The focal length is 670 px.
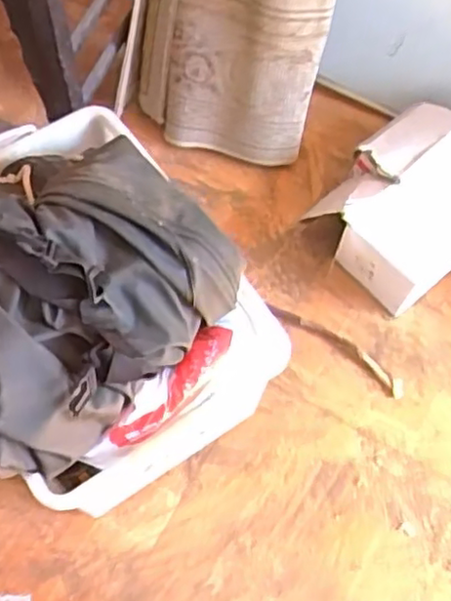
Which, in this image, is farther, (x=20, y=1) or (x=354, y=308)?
(x=354, y=308)

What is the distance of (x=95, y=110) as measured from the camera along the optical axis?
1053mm

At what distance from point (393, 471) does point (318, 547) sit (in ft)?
0.578

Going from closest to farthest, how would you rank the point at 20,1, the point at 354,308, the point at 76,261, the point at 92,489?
the point at 76,261
the point at 92,489
the point at 20,1
the point at 354,308

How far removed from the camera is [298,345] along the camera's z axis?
1.195 metres

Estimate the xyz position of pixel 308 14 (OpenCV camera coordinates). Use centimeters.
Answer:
(14.1, -48.5, 114.4)

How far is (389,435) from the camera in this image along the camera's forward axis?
44.37 inches

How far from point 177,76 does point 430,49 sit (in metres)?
0.506

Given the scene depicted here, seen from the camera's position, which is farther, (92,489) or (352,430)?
(352,430)

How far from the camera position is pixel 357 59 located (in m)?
1.394

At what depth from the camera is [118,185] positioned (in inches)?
31.44

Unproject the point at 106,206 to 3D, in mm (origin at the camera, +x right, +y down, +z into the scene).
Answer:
(-137, -108, 772)

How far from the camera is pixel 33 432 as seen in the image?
690 millimetres

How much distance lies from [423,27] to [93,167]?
84.6 cm

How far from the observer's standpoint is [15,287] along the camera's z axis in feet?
2.393

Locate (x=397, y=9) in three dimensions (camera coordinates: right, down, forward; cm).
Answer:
(33.7, -57.1, 132.7)

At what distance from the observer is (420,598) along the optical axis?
103.9cm

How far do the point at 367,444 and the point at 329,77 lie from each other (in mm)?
763

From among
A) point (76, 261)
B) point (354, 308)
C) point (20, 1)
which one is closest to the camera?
point (76, 261)

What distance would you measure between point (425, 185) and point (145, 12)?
1.997 feet

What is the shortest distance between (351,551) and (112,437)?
1.570ft

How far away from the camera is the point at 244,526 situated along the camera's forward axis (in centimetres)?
107.7

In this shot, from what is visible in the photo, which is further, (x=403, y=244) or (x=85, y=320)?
(x=403, y=244)
